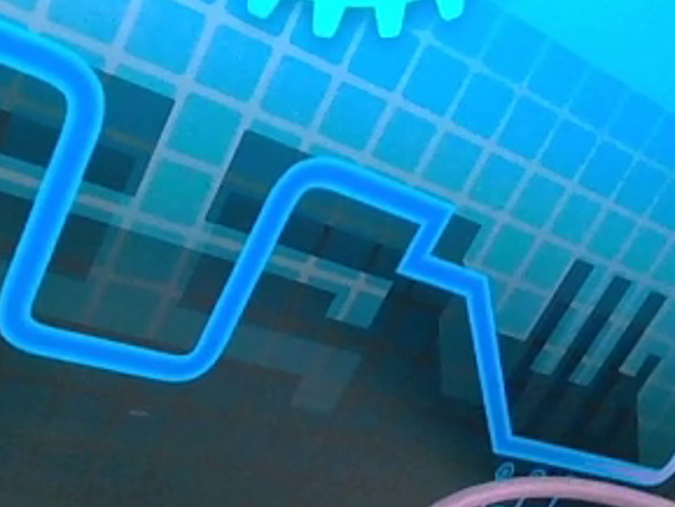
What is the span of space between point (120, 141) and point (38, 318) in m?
0.10

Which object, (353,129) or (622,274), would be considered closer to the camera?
(353,129)

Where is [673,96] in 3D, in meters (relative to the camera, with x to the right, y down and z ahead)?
(0.209, -0.095, 0.594)

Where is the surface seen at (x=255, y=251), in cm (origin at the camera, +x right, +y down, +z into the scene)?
(-4.6, 0.0, 50.5)

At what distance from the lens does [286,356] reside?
54.6 centimetres

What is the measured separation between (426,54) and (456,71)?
0.076 ft

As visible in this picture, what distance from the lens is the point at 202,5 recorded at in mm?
435

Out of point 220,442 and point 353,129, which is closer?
point 353,129

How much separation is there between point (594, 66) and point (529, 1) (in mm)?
67

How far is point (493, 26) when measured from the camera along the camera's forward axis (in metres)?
0.51

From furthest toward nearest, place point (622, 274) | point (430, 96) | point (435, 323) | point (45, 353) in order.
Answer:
point (622, 274), point (435, 323), point (430, 96), point (45, 353)

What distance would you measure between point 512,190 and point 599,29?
10.1cm

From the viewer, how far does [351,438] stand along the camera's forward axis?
60.1 centimetres

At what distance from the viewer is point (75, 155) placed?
1.431 feet

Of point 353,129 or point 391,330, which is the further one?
point 391,330

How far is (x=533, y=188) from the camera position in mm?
576

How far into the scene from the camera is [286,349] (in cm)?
54.4

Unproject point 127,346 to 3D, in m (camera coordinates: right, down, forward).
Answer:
(-0.116, 0.052, 0.493)

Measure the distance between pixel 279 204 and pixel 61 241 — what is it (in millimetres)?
118

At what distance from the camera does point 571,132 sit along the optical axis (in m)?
0.57

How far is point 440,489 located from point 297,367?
18.3cm

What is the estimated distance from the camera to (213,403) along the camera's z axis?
0.54 metres

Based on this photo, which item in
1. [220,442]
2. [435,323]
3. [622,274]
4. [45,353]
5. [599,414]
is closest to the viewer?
[45,353]
